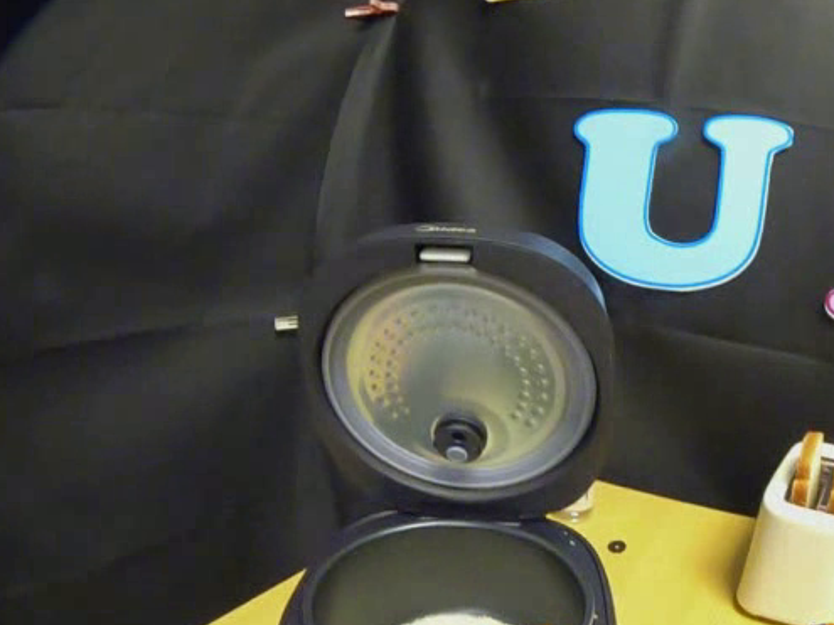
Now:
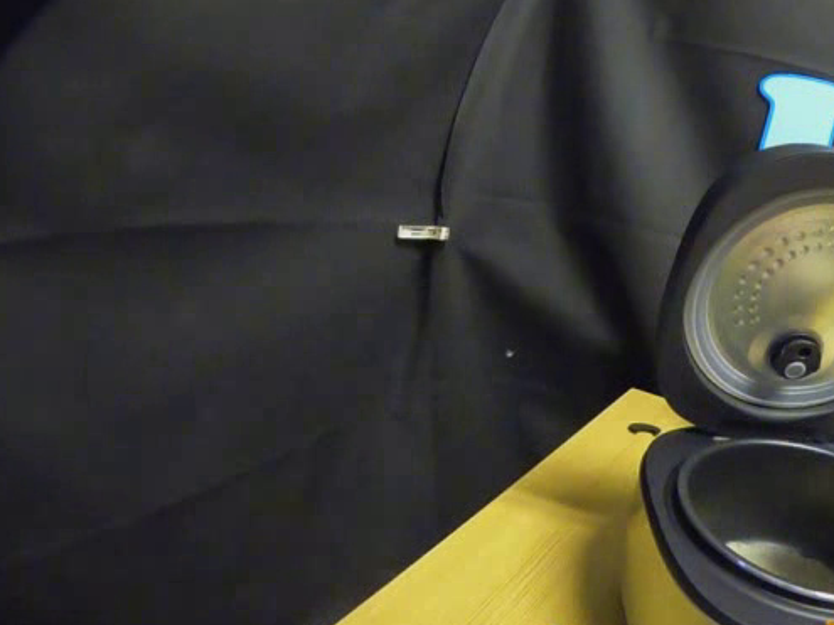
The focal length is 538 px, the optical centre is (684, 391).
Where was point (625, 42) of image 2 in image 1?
[452, 109]
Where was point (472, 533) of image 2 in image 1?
[282, 596]
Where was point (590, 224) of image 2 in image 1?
hidden
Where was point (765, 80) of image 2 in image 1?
[580, 121]
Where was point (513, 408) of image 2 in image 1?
hidden
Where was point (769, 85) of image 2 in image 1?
[584, 126]
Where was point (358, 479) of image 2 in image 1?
[279, 544]
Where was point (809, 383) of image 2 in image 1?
[488, 463]
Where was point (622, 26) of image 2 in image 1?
[448, 93]
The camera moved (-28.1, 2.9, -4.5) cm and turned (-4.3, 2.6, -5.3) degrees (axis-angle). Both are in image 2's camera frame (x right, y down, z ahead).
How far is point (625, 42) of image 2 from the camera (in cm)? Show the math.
Match in image 1: (452, 109)
Lens distortion: too large to triangulate
Estimated depth ≈ 73.4 cm
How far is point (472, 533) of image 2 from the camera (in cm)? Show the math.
Match in image 1: (282, 596)
Lens distortion: too large to triangulate
Estimated depth ≈ 46.8 cm
